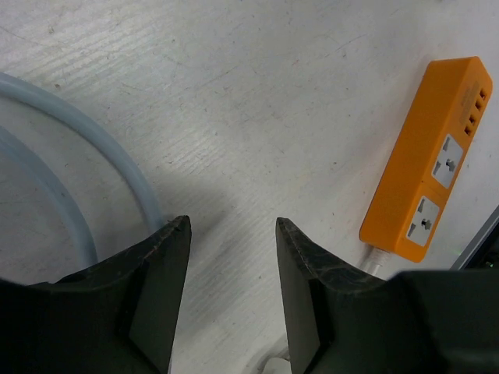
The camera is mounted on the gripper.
**how long the plug at pixel (453, 97) is? Answer in a sentence.**
At full length, the plug at pixel (453, 97) measures close to 15.3 cm.

**Judging by the image, how wide do you think the plug at pixel (453, 97) is? Answer in a sentence.**
Edge to edge, the plug at pixel (453, 97) spans 5.5 cm.

**Estimate the camera's range to the plug at pixel (453, 97). Answer in a sentence.**
From the viewpoint of this photo, the plug at pixel (453, 97) is 22.1 cm away.

